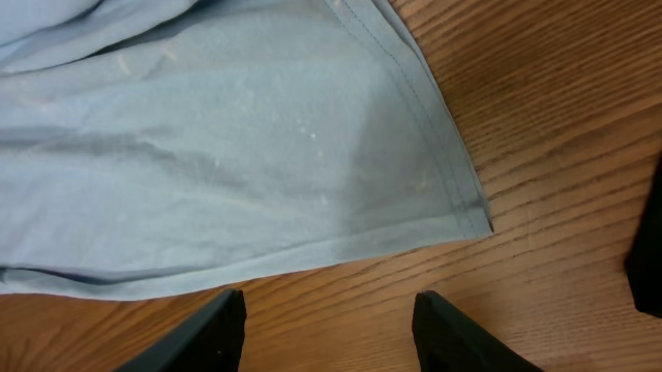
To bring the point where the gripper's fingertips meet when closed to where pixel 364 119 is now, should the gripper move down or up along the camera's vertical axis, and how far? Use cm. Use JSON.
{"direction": "up", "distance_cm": 7.0}

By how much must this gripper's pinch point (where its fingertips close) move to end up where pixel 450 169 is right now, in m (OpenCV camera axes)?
(0.067, -0.043, 0.087)

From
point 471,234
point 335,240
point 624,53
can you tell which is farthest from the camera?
point 335,240

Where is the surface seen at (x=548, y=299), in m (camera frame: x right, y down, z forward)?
(0.136, 0.071, 0.205)

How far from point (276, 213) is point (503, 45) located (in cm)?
15.5

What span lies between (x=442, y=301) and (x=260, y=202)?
0.504ft

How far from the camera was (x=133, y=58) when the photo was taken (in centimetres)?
19.2

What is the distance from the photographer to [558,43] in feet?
0.481

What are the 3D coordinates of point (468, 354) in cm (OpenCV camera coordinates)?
(2.6, 3.1, 6.1)

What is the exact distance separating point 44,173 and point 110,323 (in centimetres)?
16.1

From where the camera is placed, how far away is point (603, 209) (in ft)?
0.570

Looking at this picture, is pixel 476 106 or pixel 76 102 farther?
pixel 76 102

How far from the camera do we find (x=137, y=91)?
202 millimetres

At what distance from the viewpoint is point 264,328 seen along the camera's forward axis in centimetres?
27.3

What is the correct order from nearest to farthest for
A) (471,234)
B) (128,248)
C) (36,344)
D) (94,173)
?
1. (471,234)
2. (94,173)
3. (128,248)
4. (36,344)

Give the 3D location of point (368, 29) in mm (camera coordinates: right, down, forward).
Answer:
(19, -74, 160)

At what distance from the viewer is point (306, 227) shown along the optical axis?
0.717 ft

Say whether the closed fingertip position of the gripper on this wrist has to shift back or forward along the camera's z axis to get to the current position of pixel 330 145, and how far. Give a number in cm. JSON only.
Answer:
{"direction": "forward", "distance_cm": 9.5}

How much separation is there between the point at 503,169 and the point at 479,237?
43 mm

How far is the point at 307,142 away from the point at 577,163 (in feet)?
0.459

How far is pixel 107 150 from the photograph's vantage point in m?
0.227

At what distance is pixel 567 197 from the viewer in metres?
0.175

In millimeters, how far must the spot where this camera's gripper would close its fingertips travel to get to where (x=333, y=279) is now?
144

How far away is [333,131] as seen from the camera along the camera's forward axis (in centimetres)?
18.6

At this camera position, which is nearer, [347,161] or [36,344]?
[347,161]

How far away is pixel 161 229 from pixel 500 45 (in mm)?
244
